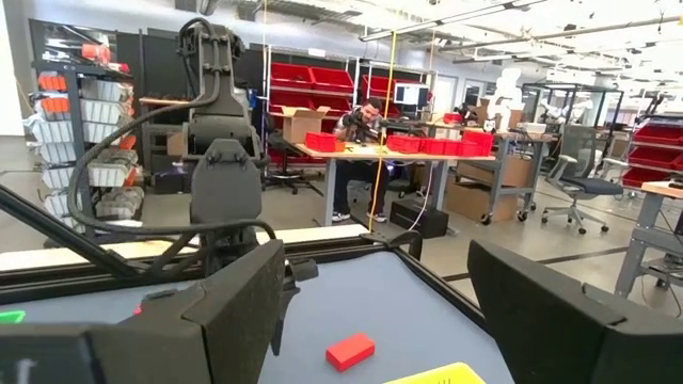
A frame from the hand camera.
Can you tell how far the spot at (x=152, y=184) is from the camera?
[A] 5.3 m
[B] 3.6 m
B
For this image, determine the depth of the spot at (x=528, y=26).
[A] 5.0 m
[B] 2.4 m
A
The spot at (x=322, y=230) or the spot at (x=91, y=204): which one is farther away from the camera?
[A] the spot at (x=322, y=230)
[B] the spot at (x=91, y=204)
B
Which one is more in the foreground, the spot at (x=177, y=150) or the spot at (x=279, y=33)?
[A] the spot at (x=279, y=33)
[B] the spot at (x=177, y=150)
B
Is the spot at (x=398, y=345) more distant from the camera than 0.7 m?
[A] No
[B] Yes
A
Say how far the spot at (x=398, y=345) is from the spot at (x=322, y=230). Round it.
0.4 m.
